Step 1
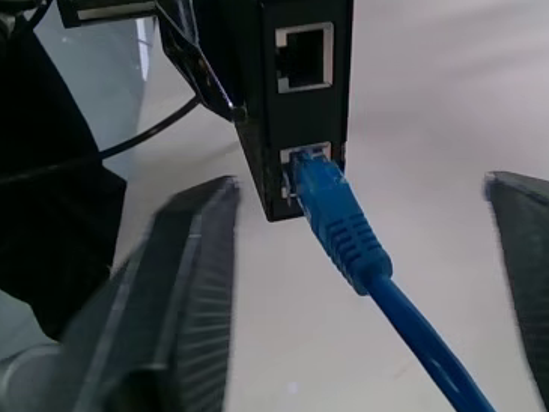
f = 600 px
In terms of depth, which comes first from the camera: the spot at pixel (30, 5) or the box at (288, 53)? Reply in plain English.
Of the spot at pixel (30, 5) and the box at (288, 53), the camera is closer to the box at (288, 53).
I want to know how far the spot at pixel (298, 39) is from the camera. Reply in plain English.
The depth of the spot at pixel (298, 39) is 0.118 m.
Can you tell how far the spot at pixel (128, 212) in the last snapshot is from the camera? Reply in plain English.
Relative to the camera, the spot at pixel (128, 212) in the last snapshot sits at a depth of 0.341 m.
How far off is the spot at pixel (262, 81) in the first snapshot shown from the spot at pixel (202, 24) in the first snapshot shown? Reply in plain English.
As the crow flies, the spot at pixel (202, 24) in the first snapshot shown to the spot at pixel (262, 81) in the first snapshot shown is 0.027 m.
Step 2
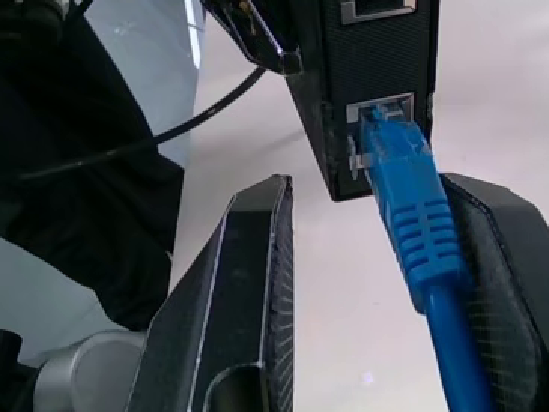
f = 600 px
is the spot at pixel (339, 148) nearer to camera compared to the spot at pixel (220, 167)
yes
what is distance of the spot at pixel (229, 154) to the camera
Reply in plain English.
The spot at pixel (229, 154) appears at a camera distance of 0.332 m.
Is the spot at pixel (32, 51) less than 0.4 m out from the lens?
yes
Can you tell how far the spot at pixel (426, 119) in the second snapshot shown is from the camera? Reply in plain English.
The spot at pixel (426, 119) in the second snapshot shown sits 0.108 m from the camera.
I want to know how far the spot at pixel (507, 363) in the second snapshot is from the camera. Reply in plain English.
Measured from the camera, the spot at pixel (507, 363) in the second snapshot is 0.065 m away.
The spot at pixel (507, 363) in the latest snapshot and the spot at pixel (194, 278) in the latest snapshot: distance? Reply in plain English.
Measured in 3D, the distance from the spot at pixel (507, 363) in the latest snapshot to the spot at pixel (194, 278) in the latest snapshot is 0.037 m.
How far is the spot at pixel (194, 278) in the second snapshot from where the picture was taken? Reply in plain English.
The distance from the camera to the spot at pixel (194, 278) in the second snapshot comes out to 0.073 m.
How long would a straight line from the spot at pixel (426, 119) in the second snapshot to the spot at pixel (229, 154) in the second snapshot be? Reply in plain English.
The spot at pixel (229, 154) in the second snapshot lies at a distance from the spot at pixel (426, 119) in the second snapshot of about 0.231 m.
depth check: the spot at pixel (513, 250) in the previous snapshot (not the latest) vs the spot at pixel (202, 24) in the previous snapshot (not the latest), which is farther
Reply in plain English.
Of the two, the spot at pixel (513, 250) in the previous snapshot (not the latest) and the spot at pixel (202, 24) in the previous snapshot (not the latest), the farther is the spot at pixel (202, 24) in the previous snapshot (not the latest).
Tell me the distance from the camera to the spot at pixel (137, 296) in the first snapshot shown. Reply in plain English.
From where the picture was taken, the spot at pixel (137, 296) in the first snapshot shown is about 0.069 m away.
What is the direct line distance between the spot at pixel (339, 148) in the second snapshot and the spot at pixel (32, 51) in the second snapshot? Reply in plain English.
Between the spot at pixel (339, 148) in the second snapshot and the spot at pixel (32, 51) in the second snapshot, the distance is 0.239 m.
